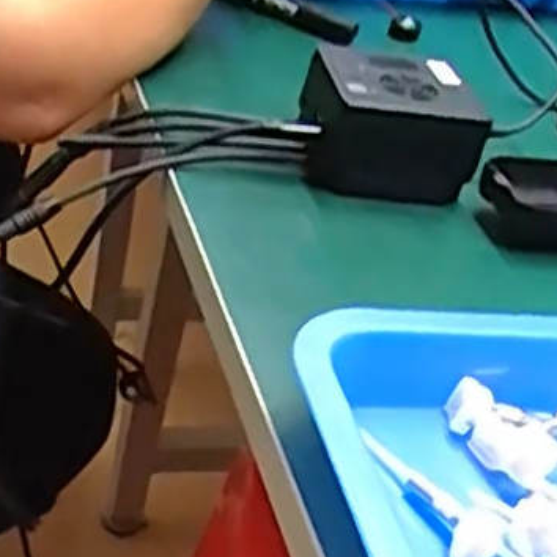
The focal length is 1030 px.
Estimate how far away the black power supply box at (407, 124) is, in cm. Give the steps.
Edge pixels: (299, 119), (491, 119)
Physical span ≈ 9.8 cm
Apparent span = 491 − 299 = 192 px
Distance = focal length × physical span ÷ apparent span = 1030 × 9.8 ÷ 192 = 52.6 cm
